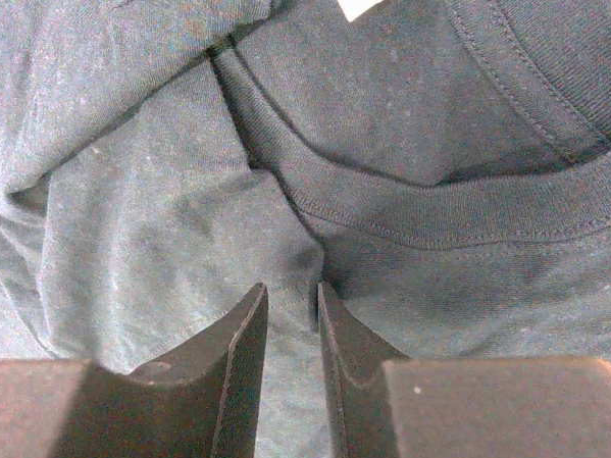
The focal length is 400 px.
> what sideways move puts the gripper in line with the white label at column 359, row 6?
right by 2.0 cm
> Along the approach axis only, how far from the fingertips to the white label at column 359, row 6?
3.7 cm
